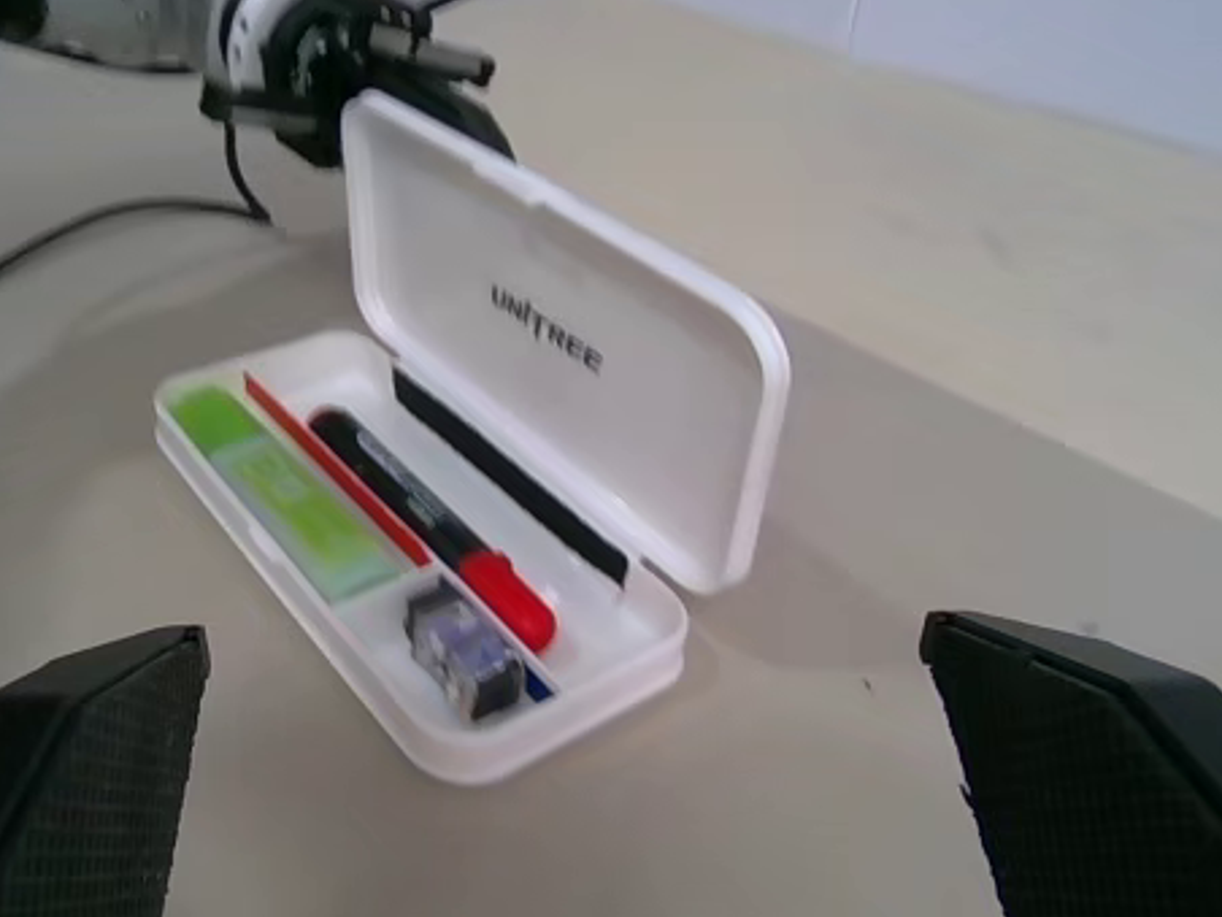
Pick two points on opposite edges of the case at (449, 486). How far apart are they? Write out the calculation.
Real size ~ 13.9 cm
Edge pixels: (332, 661), (623, 228)
Apparent size = sqrt((623 - 332)**2 + (661 - 228)**2) = 522 px
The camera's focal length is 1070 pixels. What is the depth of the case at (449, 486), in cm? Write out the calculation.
Distance = focal length * real size / apparent size = 1070 * 13.9 / 522 = 28.5 cm
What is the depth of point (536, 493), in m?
0.335
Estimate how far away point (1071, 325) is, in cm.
46.5
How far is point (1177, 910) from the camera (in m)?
0.067
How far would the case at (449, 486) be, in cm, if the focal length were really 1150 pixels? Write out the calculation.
Distance = focal length * real size / apparent size = 1150 * 13.9 / 522 = 30.6 cm
